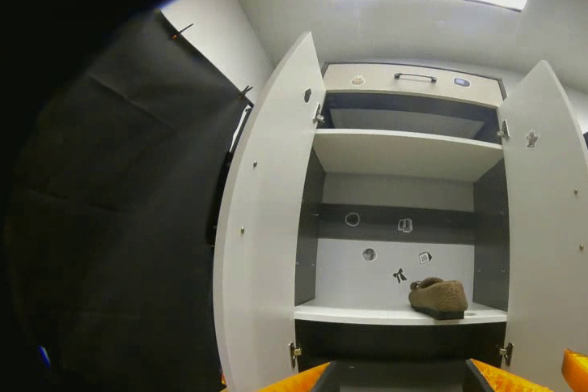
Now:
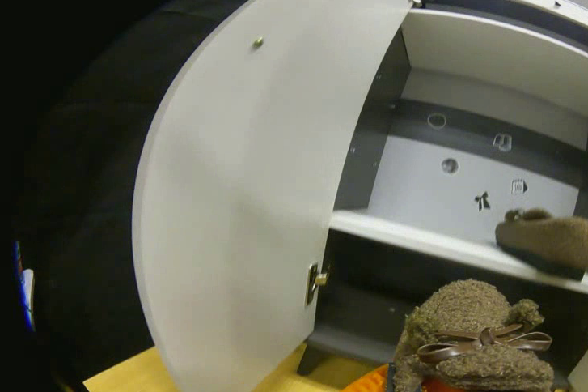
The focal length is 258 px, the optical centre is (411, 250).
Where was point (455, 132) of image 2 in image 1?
[368, 226]
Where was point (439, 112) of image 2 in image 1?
[353, 212]
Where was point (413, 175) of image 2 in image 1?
[343, 267]
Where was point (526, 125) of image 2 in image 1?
[421, 206]
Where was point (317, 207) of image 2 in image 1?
[284, 307]
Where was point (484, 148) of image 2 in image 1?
[392, 234]
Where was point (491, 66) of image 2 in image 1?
[385, 165]
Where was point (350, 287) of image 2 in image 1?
[318, 358]
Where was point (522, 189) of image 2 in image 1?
[428, 258]
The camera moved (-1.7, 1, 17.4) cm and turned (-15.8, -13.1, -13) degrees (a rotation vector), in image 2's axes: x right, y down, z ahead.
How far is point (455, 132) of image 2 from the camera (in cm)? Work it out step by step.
Same point in image 1: (368, 226)
Lens distortion: too large to triangulate
Depth by eye ≈ 51.1 cm
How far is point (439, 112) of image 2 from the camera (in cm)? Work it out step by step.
Same point in image 1: (353, 212)
Lens distortion: too large to triangulate
Depth by eye ≈ 50.0 cm
